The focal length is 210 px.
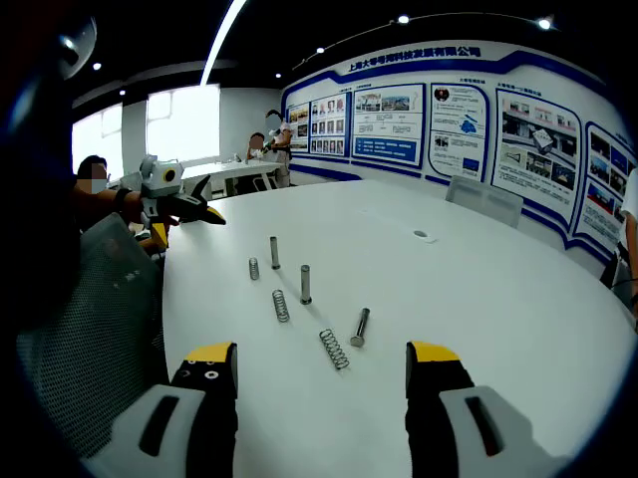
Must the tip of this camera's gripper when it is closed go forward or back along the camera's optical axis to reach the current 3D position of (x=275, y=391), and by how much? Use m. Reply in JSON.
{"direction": "forward", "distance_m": 0.042}

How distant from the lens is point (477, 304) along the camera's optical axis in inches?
10.86

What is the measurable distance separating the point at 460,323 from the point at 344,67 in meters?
3.69

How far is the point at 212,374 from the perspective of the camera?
0.07 metres

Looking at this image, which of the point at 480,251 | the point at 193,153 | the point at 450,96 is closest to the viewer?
the point at 480,251

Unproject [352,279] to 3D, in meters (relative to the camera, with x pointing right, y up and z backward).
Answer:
(0.049, -0.056, -0.345)

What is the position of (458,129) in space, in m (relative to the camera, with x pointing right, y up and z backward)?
(1.373, 1.181, -1.571)

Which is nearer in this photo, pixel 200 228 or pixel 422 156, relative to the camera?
pixel 200 228

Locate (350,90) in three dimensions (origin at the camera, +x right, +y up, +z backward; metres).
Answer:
(0.414, 2.364, -2.530)

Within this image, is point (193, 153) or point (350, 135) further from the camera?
point (193, 153)

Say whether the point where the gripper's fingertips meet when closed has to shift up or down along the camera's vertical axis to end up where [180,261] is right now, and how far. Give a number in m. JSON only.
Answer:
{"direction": "up", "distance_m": 0.029}

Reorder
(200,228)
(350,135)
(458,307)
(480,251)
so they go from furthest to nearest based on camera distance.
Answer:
(350,135)
(200,228)
(480,251)
(458,307)

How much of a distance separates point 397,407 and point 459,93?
8.141 ft

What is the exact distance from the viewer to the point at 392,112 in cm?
214.6

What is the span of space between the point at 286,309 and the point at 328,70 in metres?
3.97

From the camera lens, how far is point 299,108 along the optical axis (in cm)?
368.8

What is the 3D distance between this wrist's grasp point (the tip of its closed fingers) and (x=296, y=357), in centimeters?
10.8

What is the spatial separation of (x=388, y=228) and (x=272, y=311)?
0.40 meters

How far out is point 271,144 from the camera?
2517 millimetres

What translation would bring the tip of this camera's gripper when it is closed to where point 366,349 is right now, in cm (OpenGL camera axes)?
(4.6, -5.8, -9.5)

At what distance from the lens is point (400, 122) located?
6.938 ft

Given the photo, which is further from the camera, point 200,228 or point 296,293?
point 200,228

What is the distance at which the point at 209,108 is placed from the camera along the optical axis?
333.0 centimetres

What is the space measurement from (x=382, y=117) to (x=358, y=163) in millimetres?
823

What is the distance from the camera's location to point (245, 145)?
13.804 ft

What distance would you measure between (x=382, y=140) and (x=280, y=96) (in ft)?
11.03

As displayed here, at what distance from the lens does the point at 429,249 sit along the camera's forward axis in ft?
1.48
